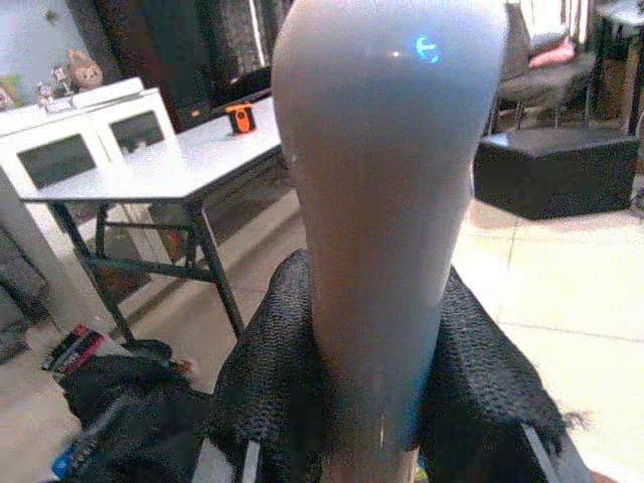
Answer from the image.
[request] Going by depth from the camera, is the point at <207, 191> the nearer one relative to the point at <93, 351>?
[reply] Yes.
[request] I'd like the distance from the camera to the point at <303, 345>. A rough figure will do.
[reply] 65 millimetres.
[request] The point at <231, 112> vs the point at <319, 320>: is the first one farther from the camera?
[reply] Yes.
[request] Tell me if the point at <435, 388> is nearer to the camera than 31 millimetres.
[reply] No.
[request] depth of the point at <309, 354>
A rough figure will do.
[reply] 64 millimetres.
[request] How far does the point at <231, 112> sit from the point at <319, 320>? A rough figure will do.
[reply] 1198 millimetres.
